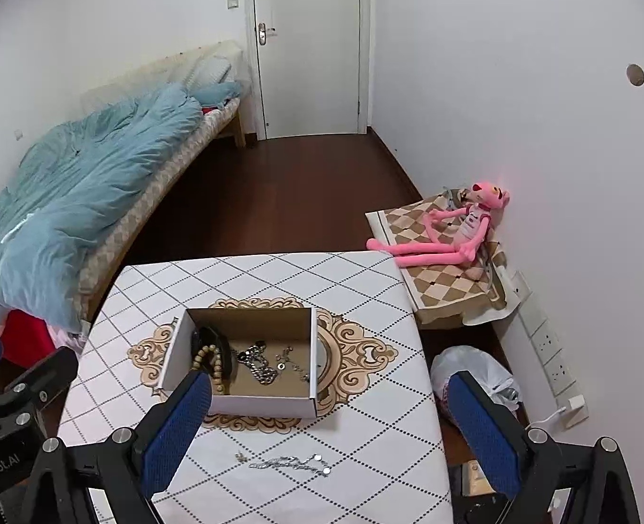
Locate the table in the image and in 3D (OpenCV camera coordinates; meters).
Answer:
(378,442), at (0.066, 0.208, 0.288)

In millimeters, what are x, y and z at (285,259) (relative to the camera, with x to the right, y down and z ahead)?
(-66, -4, 527)

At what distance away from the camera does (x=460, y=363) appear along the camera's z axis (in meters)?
0.69

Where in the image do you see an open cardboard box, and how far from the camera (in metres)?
[174, 352], 0.316 metres

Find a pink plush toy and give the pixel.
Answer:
[454,233]

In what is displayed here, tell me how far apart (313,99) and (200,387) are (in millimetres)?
2485

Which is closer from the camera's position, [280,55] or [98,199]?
[98,199]

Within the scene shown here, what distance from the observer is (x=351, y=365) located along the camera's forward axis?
0.37 metres

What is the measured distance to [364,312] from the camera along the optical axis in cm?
43.4

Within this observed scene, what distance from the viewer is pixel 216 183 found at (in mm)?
1793

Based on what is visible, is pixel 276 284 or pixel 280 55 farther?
pixel 280 55

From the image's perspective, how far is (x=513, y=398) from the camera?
55.7cm

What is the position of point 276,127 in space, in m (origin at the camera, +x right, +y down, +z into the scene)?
(-0.392, -1.158, 2.302)

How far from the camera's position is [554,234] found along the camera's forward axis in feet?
1.73

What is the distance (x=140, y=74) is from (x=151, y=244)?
1.55 meters

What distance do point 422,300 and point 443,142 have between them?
28.85 inches

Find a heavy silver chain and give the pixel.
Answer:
[260, 366]

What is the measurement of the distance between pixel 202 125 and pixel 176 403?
1548mm

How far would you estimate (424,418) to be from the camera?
30.6 cm

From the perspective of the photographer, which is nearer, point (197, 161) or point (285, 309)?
point (285, 309)

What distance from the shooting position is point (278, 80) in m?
2.01

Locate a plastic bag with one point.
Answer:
(478, 371)

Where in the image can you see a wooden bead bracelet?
(211, 359)
